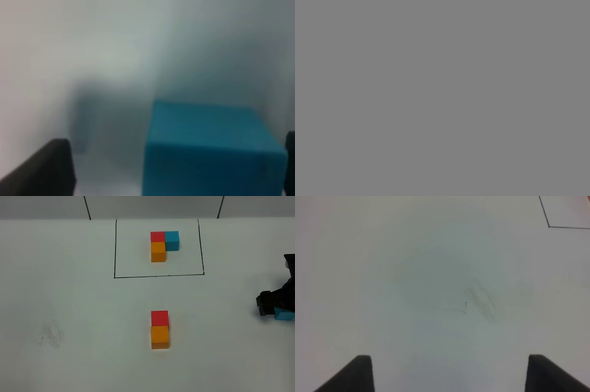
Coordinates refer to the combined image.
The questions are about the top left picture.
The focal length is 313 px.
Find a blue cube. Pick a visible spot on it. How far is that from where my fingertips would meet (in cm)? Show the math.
Where the fingertips would meet: at (174, 153), depth ≈ 12.0 cm
Blue cube: at (216, 149), depth ≈ 8.2 cm
Forward = object depth − fingertip depth = 8.2 − 12.0 = -3.8 cm
Right of the fingertips ≈ 0.9 cm
Down from the fingertips ≈ -1.1 cm
Total distance = √(forward² + right² + down²) = √((-3.8)² + 0.9² + (-1.1)²) = 4.1 cm
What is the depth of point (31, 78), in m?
0.124
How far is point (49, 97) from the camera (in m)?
0.125
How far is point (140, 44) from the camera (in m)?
0.121
